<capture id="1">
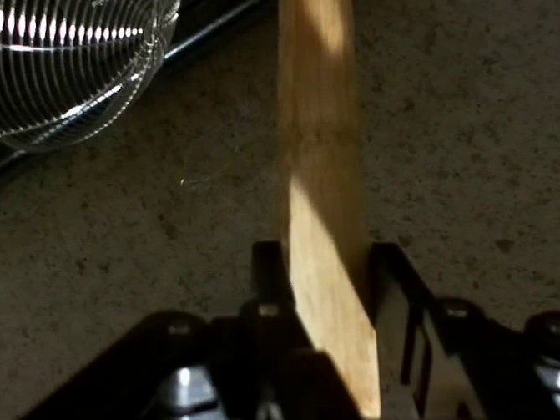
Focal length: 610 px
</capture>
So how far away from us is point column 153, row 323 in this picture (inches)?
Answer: 5 in
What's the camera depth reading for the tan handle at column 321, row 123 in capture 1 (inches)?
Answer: 7 in
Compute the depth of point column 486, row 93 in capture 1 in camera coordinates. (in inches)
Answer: 19 in
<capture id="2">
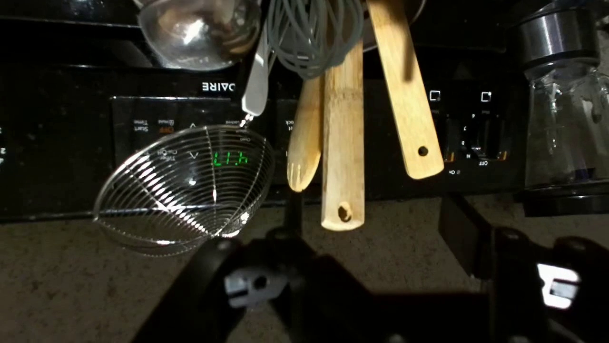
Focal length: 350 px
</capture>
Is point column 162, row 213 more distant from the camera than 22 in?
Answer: no
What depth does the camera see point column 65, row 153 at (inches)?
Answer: 12 in
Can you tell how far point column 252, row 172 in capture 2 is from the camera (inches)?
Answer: 15 in
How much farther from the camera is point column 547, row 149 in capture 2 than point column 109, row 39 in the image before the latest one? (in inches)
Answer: 8 in
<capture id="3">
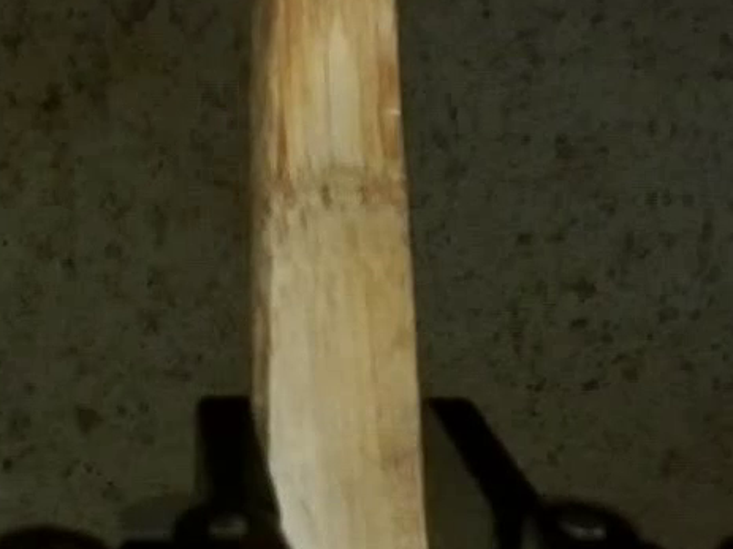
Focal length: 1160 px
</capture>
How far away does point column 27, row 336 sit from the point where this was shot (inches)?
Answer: 18 in
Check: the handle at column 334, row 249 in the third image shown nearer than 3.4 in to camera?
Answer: no
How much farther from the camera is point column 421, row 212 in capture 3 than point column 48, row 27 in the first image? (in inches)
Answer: 6 in
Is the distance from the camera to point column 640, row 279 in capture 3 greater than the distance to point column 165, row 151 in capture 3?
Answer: yes
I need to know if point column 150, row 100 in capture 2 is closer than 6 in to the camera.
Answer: no
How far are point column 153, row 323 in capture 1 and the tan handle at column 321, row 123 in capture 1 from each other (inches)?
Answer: 3 in
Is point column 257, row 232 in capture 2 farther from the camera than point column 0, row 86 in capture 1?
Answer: yes
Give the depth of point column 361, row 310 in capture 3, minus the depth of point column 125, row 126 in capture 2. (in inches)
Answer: -6 in
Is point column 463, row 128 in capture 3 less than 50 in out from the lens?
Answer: yes
